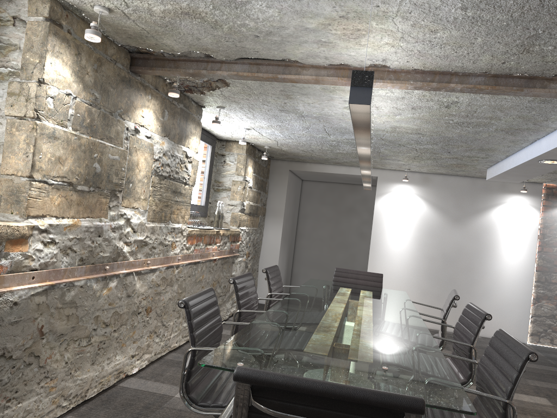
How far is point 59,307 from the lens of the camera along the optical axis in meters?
2.56

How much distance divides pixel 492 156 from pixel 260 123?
2.42 meters

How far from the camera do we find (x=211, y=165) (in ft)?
18.7

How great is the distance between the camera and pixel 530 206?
6497 millimetres

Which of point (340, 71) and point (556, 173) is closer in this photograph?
point (340, 71)

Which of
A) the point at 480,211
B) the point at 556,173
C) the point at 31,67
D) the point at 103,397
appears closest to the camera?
the point at 31,67

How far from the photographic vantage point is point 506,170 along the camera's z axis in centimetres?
495

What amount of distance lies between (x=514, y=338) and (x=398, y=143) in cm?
306

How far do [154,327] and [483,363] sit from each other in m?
2.44

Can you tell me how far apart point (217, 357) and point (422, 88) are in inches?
74.2

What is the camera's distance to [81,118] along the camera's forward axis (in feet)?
8.46

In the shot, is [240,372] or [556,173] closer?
[240,372]

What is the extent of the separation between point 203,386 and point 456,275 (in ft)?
17.3

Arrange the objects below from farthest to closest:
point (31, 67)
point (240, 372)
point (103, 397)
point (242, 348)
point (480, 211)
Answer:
point (480, 211) → point (103, 397) → point (31, 67) → point (242, 348) → point (240, 372)

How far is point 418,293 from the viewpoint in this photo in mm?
6716

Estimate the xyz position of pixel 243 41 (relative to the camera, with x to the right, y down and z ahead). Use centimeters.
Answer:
(-18, -89, 256)

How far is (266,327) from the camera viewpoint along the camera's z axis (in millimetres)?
2312

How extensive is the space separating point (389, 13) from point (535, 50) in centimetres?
76

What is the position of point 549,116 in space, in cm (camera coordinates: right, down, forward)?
(185, -63, 330)

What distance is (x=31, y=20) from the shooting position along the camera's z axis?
228 cm

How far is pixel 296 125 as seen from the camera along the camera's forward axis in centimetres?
457

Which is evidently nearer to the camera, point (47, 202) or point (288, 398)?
point (288, 398)

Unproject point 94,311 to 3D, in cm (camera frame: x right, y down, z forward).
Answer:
(-111, 62, 291)
